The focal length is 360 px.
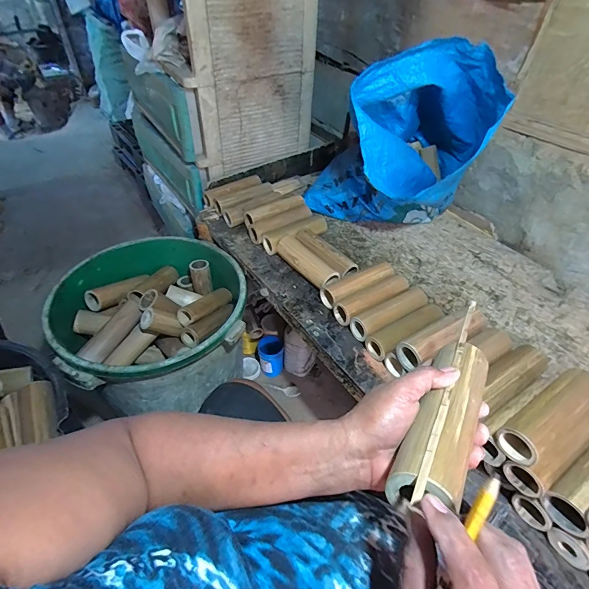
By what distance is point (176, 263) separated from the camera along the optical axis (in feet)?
3.458

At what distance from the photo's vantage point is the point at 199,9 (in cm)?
81.6

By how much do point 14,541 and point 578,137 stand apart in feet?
3.921

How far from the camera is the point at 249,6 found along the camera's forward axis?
2.854 ft

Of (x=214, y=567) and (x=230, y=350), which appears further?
(x=230, y=350)

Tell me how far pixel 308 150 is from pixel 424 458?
3.735ft

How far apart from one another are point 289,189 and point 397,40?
57.4cm

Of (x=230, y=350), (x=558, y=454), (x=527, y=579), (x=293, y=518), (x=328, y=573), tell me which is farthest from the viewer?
(x=230, y=350)

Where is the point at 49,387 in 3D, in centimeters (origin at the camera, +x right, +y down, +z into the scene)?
(-44.9, 17.0, 65.6)

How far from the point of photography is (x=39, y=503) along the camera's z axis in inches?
8.33

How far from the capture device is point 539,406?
488 mm

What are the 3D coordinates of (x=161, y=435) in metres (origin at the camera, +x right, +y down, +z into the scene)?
(-0.126, 0.134, 0.340)

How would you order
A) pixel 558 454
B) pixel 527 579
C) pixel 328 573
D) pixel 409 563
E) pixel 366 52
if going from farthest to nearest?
pixel 366 52
pixel 558 454
pixel 328 573
pixel 409 563
pixel 527 579

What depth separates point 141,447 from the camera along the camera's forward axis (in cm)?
33.5

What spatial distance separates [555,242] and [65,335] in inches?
50.03

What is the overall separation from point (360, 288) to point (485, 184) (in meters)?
0.572

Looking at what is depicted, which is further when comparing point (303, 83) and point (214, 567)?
point (303, 83)

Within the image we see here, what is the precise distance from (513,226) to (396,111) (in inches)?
18.39

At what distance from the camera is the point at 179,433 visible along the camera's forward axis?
34.0 centimetres

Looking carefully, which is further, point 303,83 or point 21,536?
point 303,83

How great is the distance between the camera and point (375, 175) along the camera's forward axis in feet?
2.563

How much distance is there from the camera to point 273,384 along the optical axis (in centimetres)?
130.2

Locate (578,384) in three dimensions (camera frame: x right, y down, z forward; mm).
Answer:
(405, 128, 512)
